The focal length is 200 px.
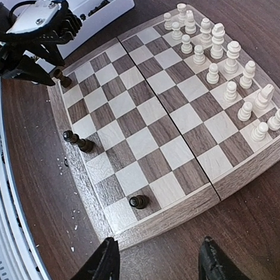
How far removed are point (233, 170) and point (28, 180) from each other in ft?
0.991

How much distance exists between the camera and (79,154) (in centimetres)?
25.1

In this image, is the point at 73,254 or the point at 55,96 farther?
the point at 55,96

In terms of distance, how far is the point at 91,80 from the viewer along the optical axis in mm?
285

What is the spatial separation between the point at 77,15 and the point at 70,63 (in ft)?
0.431

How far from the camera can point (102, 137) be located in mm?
249

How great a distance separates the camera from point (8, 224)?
0.281 meters

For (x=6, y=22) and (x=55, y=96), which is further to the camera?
(x=55, y=96)

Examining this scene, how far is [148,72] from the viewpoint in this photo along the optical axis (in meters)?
0.261

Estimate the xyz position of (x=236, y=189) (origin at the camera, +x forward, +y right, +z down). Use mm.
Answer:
(188, 99, 52)

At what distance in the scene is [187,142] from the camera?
0.218 metres

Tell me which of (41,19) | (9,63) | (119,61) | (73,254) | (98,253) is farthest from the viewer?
(119,61)

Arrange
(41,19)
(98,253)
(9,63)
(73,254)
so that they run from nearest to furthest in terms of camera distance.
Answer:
(98,253), (41,19), (9,63), (73,254)

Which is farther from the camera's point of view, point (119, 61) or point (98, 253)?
point (119, 61)

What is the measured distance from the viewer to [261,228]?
0.187 m

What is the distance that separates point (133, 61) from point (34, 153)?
217 millimetres

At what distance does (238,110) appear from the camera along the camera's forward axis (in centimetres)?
21.3

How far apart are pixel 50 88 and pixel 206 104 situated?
0.246m

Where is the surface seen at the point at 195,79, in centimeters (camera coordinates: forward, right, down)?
(24.0, 6.9, -7.7)

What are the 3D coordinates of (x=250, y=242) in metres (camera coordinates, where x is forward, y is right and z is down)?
(0.186, 0.126, 0.119)

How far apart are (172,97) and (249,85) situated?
0.317ft

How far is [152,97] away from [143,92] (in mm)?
14

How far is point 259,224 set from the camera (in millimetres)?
189
